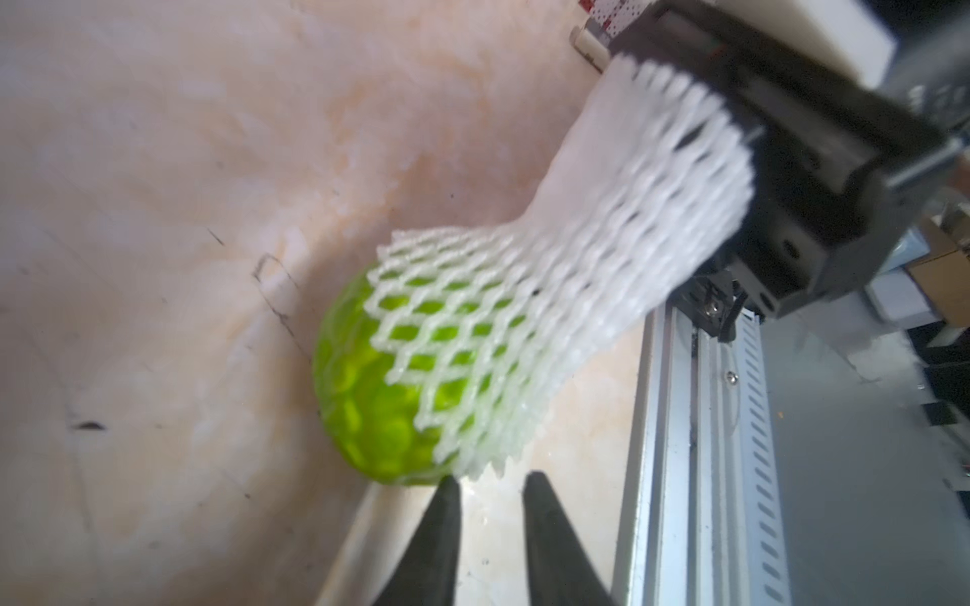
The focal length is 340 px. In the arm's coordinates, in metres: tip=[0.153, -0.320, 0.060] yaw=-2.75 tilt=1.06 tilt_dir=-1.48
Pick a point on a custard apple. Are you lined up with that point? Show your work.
Custard apple: pixel (367, 387)
Spot straight below the gripper: (431, 496)
Error right in the picture ≈ -0.037 m
Error up in the picture ≈ 0.022 m
Picture right, in the arm's axes = (cos(yaw), sin(yaw)) = (cos(-2.75), sin(-2.75)) = (-0.924, -0.382)
Picture up, in the arm's axes = (-sin(yaw), cos(yaw)) = (0.382, -0.924)
Move = error right × picture right + error up × picture up = -0.037 × (-0.924, -0.382) + 0.022 × (0.382, -0.924) = (0.043, -0.006) m
Goal = tip + move = (0.153, -0.320) + (0.043, -0.006) = (0.196, -0.326) m
Length of the move = √(0.043² + (-0.006)²) = 0.043 m
Lined up (within 0.02 m)? 0.043 ≥ 0.02, so no
